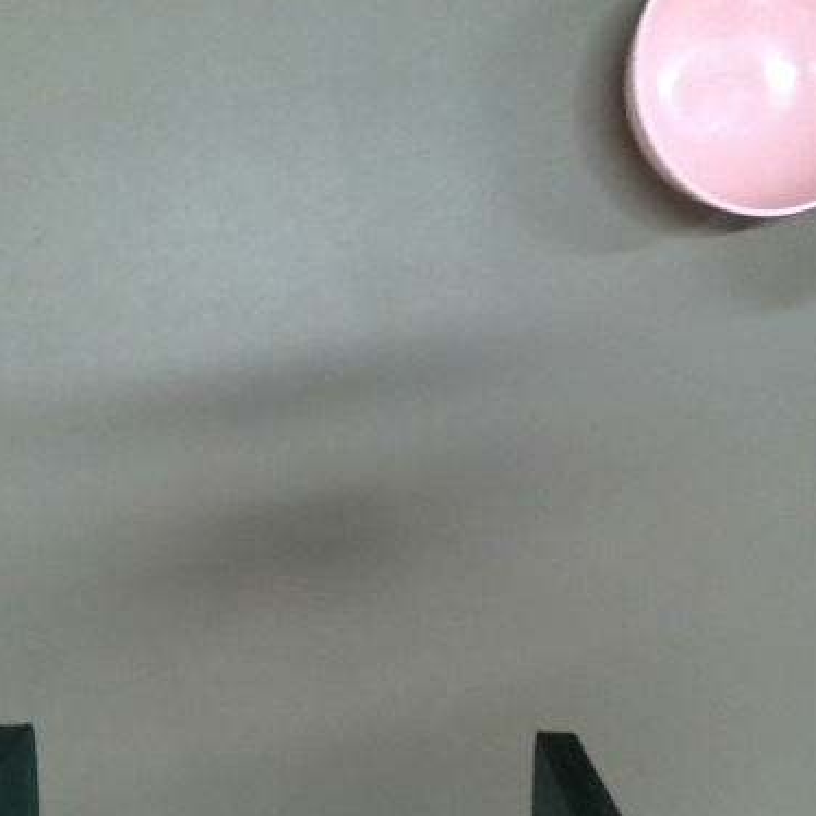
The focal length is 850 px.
Prompt: Determine if the pink bowl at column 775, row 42 is positioned left of the end effector.
Response: No.

Prompt: How much distance separates the camera from the pink bowl? A rough figure will do.
Response: About 42 cm.

